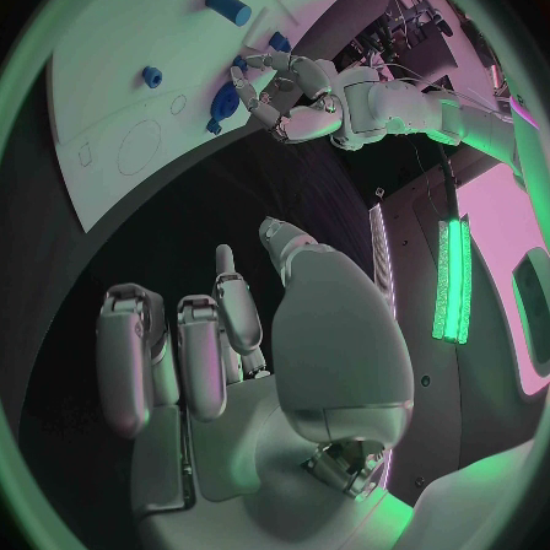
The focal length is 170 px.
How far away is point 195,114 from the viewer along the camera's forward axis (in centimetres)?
18.1

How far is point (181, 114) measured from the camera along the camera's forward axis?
0.16 meters

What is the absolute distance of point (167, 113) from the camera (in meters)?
0.14

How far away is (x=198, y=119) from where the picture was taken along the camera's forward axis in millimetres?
194

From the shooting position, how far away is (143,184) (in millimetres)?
199

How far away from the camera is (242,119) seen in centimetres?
32.9
